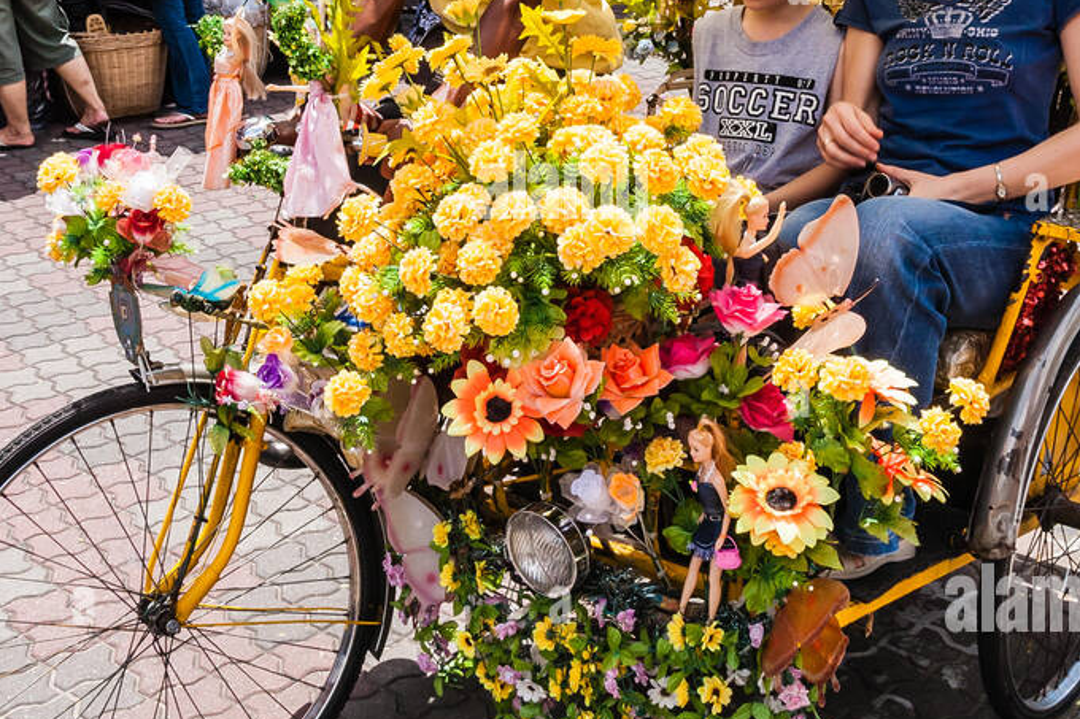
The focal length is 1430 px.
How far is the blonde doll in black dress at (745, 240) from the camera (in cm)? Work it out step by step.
Opposite edges: (735, 177), (726, 284)
Physical size ≈ 18.9 cm
Apparent size = √((735 - 726)² + (284 - 177)²) = 107 px
Depth = focal length × physical size / apparent size = 1430 × 18.9 / 107 = 252.6 cm
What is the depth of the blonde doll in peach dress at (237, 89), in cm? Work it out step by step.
Opposite edges: (242, 14), (217, 189)
Physical size ≈ 33.2 cm
Apparent size = √((242 - 217)² + (189 - 14)²) = 177 px
Depth = focal length × physical size / apparent size = 1430 × 33.2 / 177 = 268.2 cm
